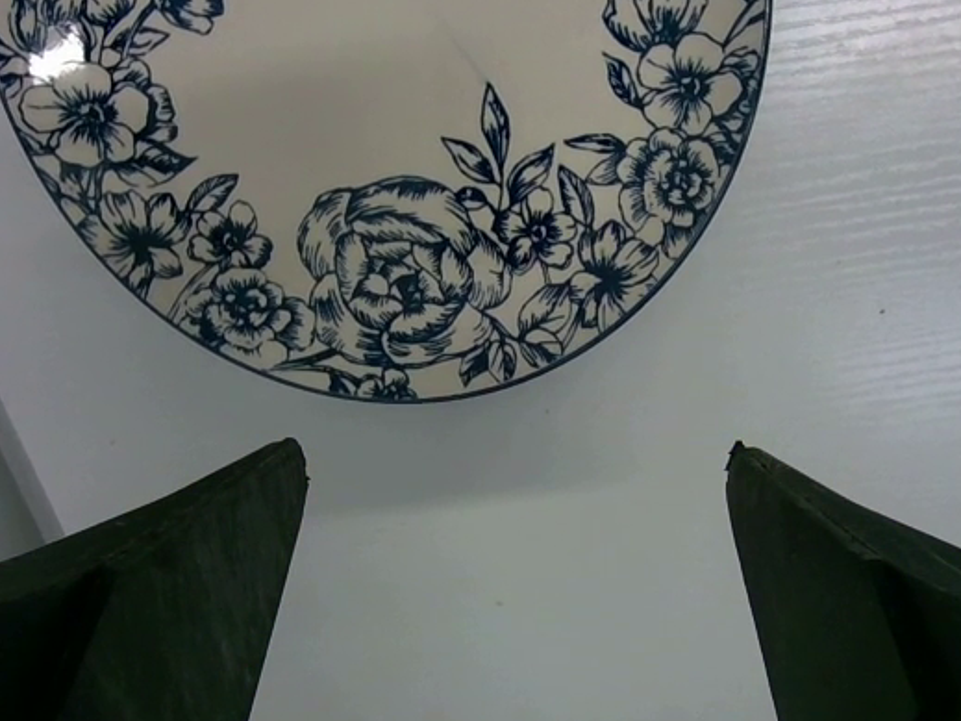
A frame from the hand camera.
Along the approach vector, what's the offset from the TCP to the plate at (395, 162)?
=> 11.2 centimeters along the approach axis.
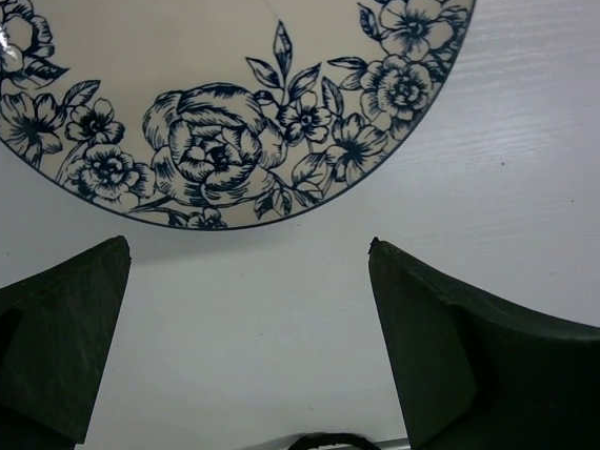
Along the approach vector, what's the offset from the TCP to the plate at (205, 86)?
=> 8.0 centimeters along the approach axis.
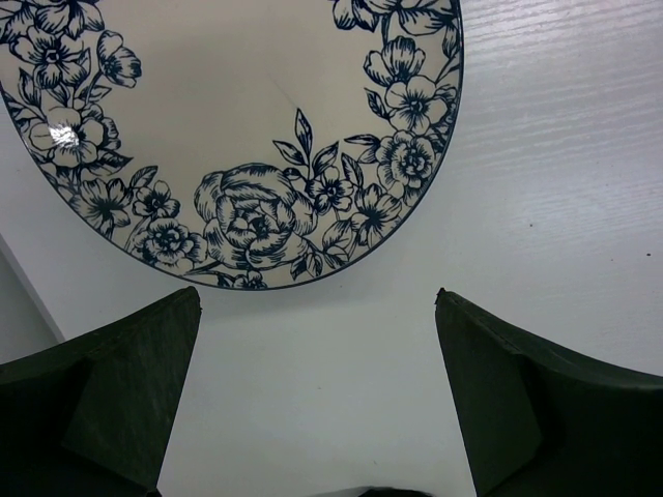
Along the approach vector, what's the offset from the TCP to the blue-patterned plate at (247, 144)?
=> 9.9 centimeters along the approach axis.
